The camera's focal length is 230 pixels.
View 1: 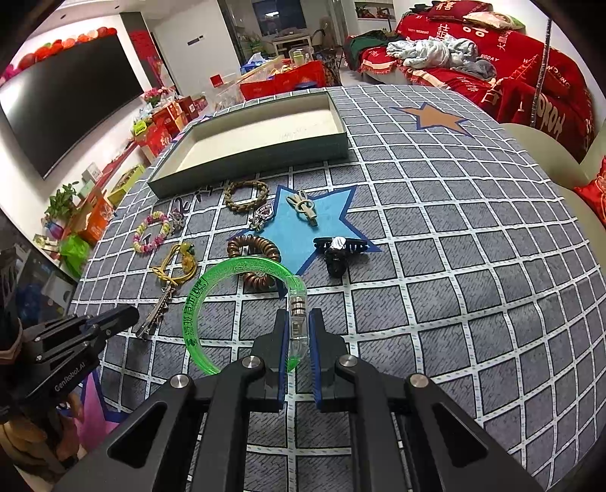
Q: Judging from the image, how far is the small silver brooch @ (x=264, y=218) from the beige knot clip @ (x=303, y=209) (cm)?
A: 4 centimeters
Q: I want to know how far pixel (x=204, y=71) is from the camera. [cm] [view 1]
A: 318 centimeters
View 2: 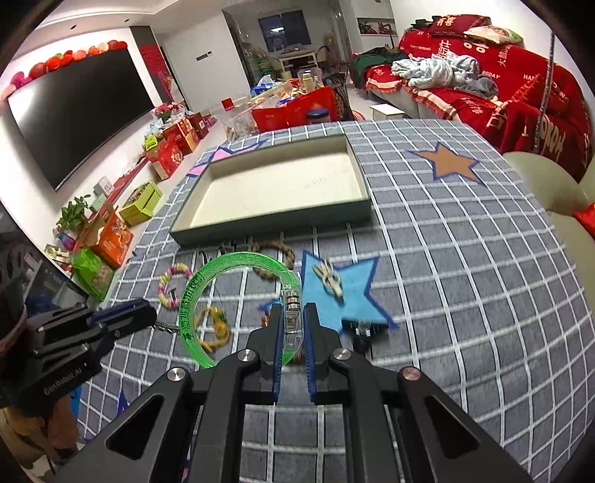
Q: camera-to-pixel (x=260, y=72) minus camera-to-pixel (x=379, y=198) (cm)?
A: 400 centimeters
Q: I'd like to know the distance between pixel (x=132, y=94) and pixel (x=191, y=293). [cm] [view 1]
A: 314 centimeters
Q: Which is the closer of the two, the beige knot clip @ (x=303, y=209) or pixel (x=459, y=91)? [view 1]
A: the beige knot clip @ (x=303, y=209)
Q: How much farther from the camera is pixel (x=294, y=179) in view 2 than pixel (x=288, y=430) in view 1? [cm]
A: 25 centimeters
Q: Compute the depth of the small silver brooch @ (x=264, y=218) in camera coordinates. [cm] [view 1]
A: 23 centimeters
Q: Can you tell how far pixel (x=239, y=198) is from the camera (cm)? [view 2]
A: 37 centimeters
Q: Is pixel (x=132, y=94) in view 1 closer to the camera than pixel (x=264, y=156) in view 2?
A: no
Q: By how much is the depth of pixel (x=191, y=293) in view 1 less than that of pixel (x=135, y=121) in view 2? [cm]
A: 181 centimeters
